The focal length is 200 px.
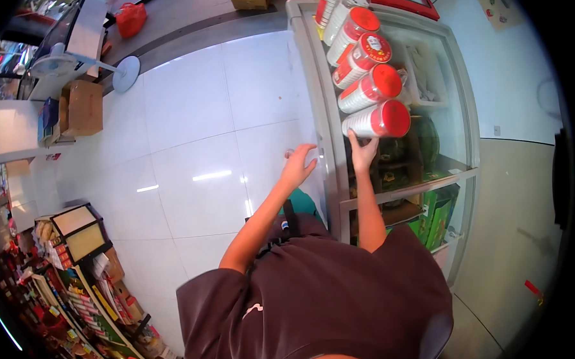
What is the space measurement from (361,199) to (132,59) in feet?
6.989

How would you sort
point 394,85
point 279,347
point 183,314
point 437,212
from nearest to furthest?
point 279,347
point 183,314
point 394,85
point 437,212

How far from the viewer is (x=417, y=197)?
2.960 feet

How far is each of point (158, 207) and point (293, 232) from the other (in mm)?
1470

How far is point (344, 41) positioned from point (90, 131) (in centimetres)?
239.2

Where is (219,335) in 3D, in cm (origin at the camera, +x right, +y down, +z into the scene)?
(-8.9, 22.0, 20.1)

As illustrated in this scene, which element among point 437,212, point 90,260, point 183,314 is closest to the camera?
point 183,314

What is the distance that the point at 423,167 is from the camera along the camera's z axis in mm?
802

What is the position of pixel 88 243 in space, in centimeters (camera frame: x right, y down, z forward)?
(-207.4, 69.9, 118.5)

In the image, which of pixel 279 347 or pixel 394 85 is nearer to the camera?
pixel 279 347

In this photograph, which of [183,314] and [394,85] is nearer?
[183,314]

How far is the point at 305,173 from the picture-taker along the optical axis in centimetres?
53.9

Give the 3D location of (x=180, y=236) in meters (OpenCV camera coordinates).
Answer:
(-0.909, 0.494, 1.481)

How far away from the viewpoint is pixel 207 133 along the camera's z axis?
139.0 cm

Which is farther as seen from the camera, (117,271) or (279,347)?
(117,271)

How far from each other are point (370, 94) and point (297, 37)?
15.75 inches

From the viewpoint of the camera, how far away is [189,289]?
1.009 ft

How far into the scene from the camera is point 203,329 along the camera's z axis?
21.3cm

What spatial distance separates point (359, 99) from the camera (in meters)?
0.498

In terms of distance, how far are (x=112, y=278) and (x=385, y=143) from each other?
8.947 ft

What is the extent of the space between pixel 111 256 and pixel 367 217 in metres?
2.405

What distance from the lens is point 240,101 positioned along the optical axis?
1389 mm

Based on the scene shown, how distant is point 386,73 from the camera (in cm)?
36.8
